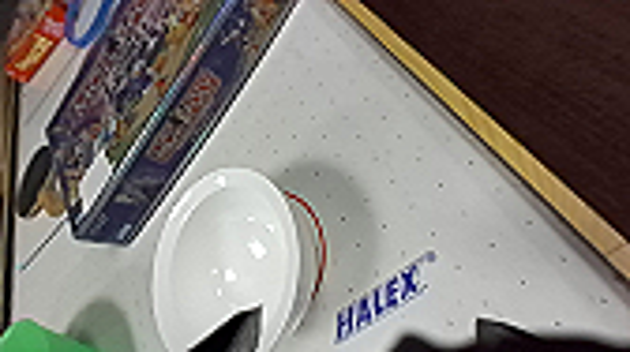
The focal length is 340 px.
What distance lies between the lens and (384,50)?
0.296 m

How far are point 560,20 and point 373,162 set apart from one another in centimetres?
99.0

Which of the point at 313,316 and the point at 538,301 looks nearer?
the point at 538,301

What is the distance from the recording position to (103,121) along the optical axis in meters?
0.436

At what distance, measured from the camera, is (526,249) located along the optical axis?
0.202 metres

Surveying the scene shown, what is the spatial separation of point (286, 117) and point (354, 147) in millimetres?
88

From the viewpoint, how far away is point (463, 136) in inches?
9.44

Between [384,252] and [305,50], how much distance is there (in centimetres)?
21.8

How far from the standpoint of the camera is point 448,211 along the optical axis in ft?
0.764

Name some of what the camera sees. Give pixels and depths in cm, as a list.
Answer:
- white tabletop (451, 189): 23.5 cm
- white dish (230, 256): 30.9 cm
- printed word HALEX (384, 301): 24.2 cm

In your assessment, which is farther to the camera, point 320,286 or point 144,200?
point 144,200

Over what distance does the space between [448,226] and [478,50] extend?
986 millimetres

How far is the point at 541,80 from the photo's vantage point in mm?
911

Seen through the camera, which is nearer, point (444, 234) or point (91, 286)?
point (444, 234)

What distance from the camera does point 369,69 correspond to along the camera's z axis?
300 millimetres

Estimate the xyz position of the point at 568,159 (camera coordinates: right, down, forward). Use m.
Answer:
(0.629, -0.042, 0.839)

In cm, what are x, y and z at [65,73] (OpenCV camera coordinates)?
(-54.8, -22.8, 74.6)

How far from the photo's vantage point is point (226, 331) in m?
0.097
